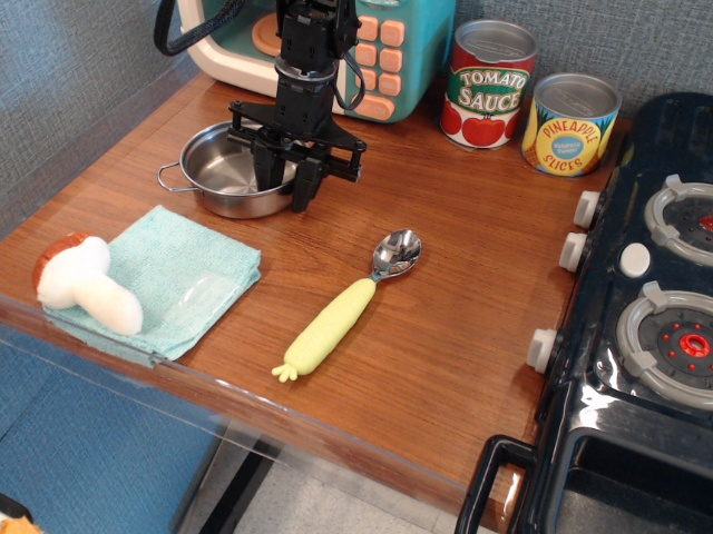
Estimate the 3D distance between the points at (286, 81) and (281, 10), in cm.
4.4
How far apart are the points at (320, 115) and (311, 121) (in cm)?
1.6
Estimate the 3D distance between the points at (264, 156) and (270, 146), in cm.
0.8
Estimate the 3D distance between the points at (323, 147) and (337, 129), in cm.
1.6
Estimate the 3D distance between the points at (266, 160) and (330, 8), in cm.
11.3
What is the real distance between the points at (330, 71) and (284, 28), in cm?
4.1
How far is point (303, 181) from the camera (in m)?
0.487
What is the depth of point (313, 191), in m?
0.491
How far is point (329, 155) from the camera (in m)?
0.484
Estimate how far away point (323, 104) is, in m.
0.470
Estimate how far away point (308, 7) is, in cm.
43.2
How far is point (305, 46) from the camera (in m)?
0.426
